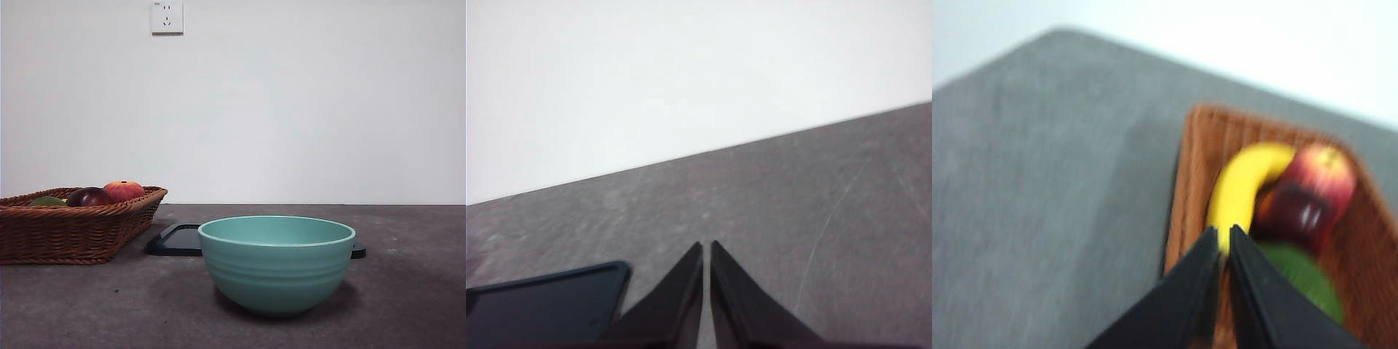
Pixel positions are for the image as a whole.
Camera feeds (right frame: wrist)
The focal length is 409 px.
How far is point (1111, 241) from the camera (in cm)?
32.8
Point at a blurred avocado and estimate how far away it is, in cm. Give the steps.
Location: (1303, 279)
Opposite edges: (1274, 243), (1343, 312)
Size in pixels = √((1343 − 1274)² + (312 − 243)²) = 98 px
True size ≈ 6.4 cm
Depth = focal length × true size ÷ size in pixels = 409 × 6.4 ÷ 98 = 26.7 cm
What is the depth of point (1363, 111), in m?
0.770
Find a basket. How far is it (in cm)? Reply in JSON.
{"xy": [1380, 275], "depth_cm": 32.9}
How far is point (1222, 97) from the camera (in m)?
0.664
